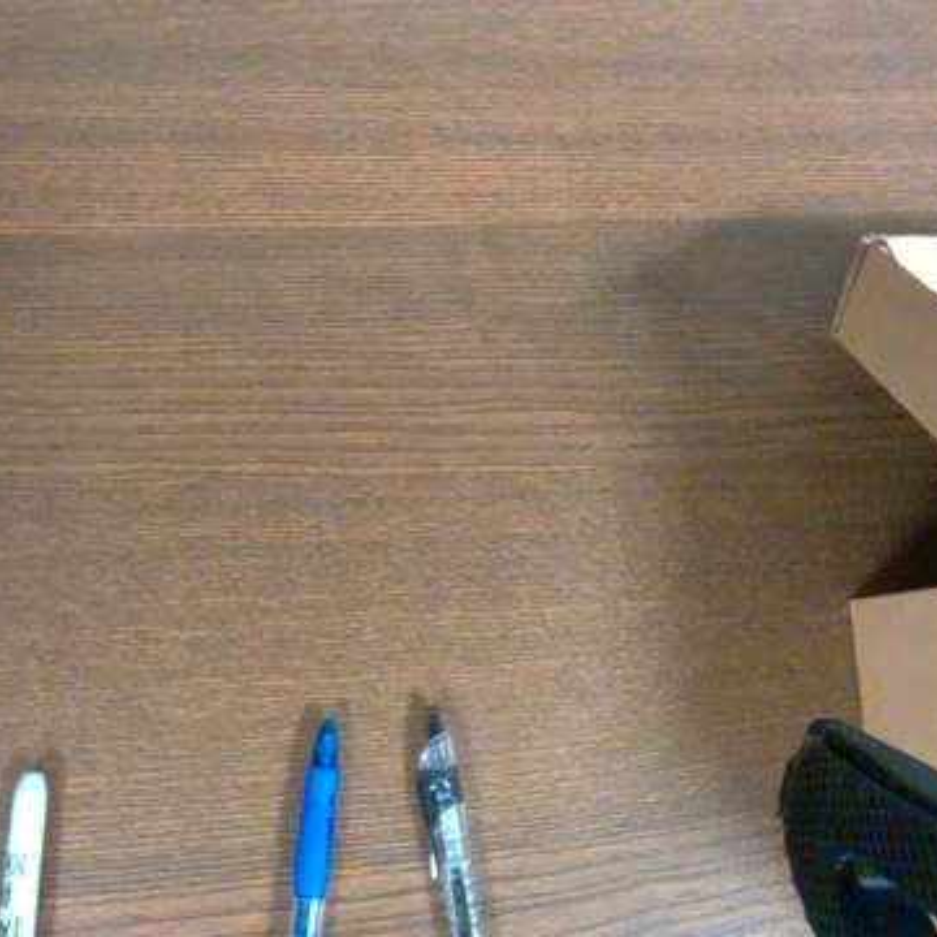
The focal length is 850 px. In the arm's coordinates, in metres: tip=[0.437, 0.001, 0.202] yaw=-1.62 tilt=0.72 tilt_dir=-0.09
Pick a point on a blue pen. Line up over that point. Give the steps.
Blue pen: at (316, 847)
Spot straight below the gripper: (367, 721)
Gap right in the image ~ -0.016 m
Gap up in the image ~ -0.040 m
Image right, in the arm's axes = (cos(yaw), sin(yaw)) = (cos(-1.62), sin(-1.62)) = (-0.049, -0.999)
Image up, in the arm's axes = (-sin(yaw), cos(yaw)) = (0.999, -0.049)
Move = gap right * image right + gap up * image up = -0.016 * (-0.049, -0.999) + (-0.040) * (0.999, -0.049) = (-0.039, 0.018) m
Goal = tip + move = (0.437, 0.001) + (-0.039, 0.018) = (0.398, 0.019) m
Distance to move = sqrt((-0.039)**2 + 0.018**2) = 0.043 m
Lined up before moving (within 0.02 m)? 0.043 >= 0.02, so no
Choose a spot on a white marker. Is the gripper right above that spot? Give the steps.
White marker: at (19, 886)
Spot straight below the gripper: (367, 721)
Gap right in the image ~ -0.113 m
Gap up in the image ~ -0.053 m
Image right, in the arm's axes = (cos(yaw), sin(yaw)) = (cos(-1.62), sin(-1.62)) = (-0.049, -0.999)
Image up, in the arm's axes = (-sin(yaw), cos(yaw)) = (0.999, -0.049)
Move = gap right * image right + gap up * image up = -0.113 * (-0.049, -0.999) + (-0.053) * (0.999, -0.049) = (-0.047, 0.115) m
Goal = tip + move = (0.437, 0.001) + (-0.047, 0.115) = (0.390, 0.116) m
Distance to move = sqrt((-0.047)**2 + 0.115**2) = 0.124 m
Lined up (within 0.02 m)? 0.124 >= 0.02, so no
